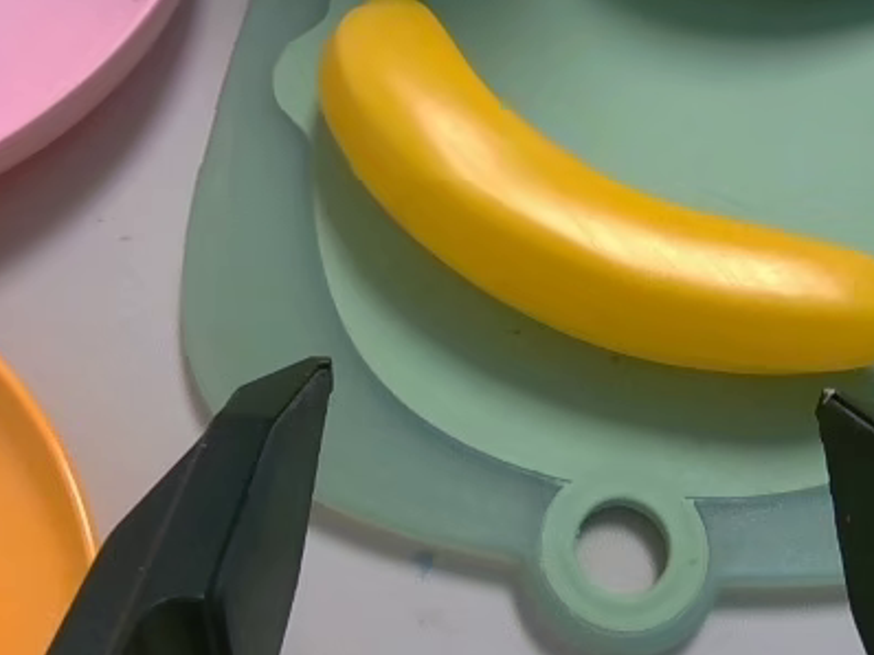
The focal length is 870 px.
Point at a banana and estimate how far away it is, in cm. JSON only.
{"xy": [646, 278], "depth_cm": 17.8}
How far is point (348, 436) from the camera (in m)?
0.193
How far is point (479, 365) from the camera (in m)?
0.198
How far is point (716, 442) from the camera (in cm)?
19.2
